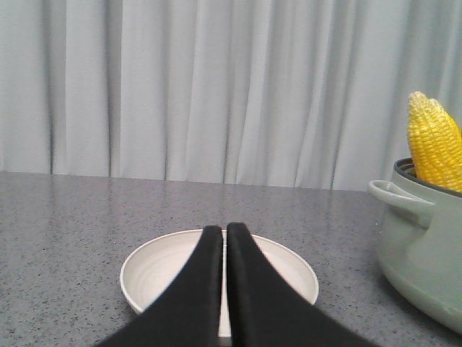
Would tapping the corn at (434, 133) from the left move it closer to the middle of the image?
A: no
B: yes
A
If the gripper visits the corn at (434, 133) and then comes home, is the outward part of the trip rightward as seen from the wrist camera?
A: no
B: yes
B
